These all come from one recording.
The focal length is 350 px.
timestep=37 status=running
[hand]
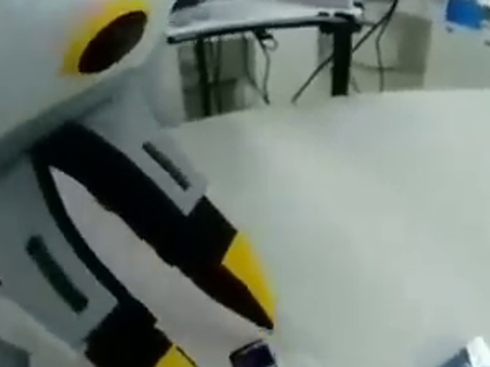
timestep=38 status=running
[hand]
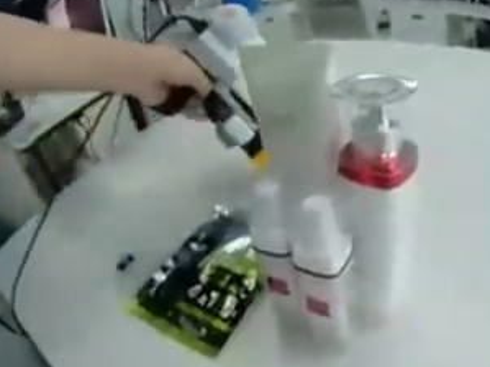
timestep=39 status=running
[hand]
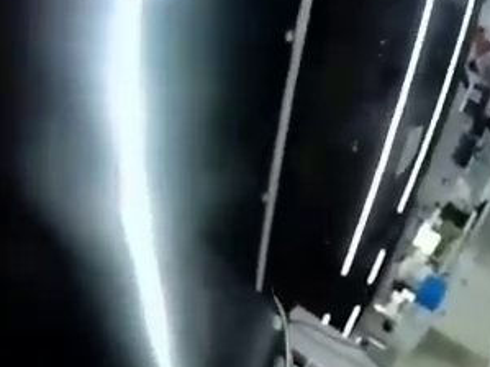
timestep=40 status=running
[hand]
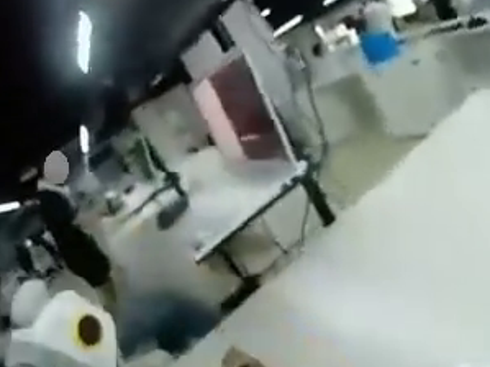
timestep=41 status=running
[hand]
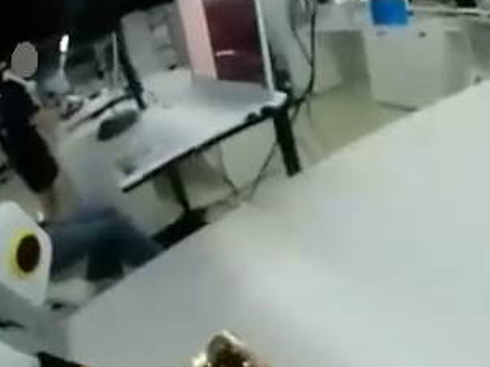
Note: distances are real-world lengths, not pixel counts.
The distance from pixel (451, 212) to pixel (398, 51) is 2444 mm.
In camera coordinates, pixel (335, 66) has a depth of 3313 mm.
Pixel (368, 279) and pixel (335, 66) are 3347 mm apart.
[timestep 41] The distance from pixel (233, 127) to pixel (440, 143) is 355 mm.
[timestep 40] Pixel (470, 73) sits 1651 mm from the camera.
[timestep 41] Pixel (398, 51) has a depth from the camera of 2371 mm.
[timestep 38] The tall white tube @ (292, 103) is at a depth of 188 mm.
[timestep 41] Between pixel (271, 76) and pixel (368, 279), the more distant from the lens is pixel (271, 76).
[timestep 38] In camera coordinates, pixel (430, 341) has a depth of 197 mm.
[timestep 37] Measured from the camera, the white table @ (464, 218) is 251 mm away.
